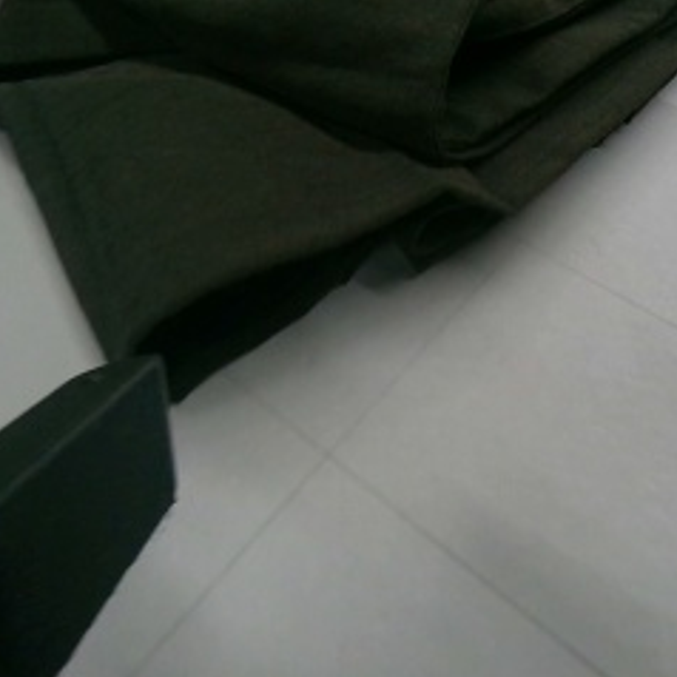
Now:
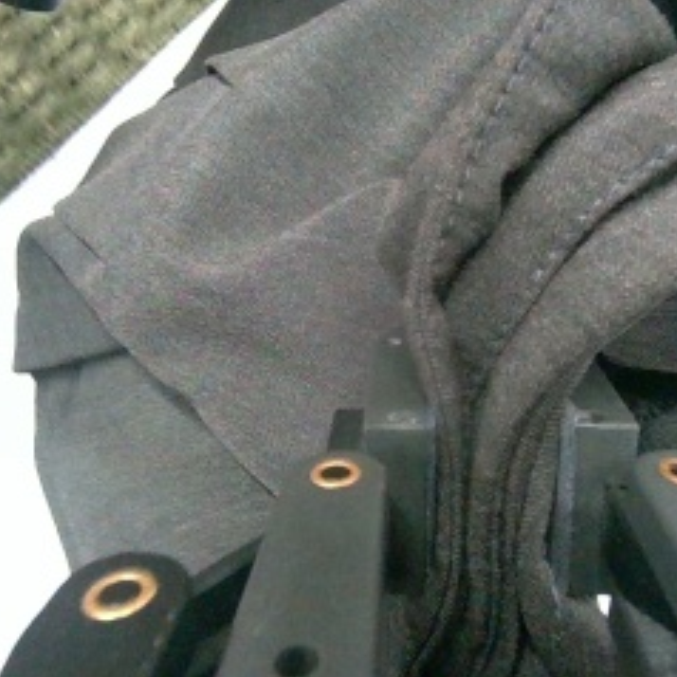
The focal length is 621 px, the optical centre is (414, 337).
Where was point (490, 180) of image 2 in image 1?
out of view
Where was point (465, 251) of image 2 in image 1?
out of view
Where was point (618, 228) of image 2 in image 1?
out of view
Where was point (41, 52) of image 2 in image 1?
out of view
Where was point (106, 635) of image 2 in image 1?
on the gripper
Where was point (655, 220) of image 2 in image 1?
out of view
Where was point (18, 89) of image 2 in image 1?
out of view
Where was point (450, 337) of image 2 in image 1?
out of view
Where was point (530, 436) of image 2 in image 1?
out of view
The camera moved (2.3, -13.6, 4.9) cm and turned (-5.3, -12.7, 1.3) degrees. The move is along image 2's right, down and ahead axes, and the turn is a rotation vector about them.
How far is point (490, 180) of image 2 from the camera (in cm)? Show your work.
Match in image 1: out of view, so can't triangulate
Estimated depth ≈ 8.2 cm
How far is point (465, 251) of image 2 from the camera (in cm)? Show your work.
Match in image 1: out of view, so can't triangulate
Estimated depth ≈ 8.6 cm
